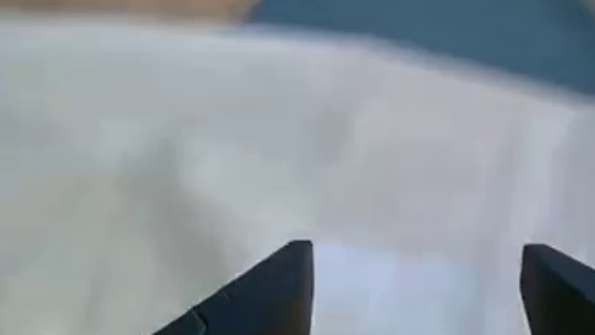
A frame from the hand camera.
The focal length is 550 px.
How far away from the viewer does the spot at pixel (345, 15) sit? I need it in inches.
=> The spot at pixel (345, 15) sits about 13.6 inches away.
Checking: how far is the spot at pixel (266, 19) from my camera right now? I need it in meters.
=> Depth: 0.356 meters.
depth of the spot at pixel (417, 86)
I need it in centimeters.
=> About 33.0 centimeters from the camera.
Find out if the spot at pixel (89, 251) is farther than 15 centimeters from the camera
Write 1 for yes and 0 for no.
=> 1
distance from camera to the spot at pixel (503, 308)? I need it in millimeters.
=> 295 millimeters from the camera.
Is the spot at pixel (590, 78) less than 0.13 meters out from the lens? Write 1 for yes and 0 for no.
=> 0
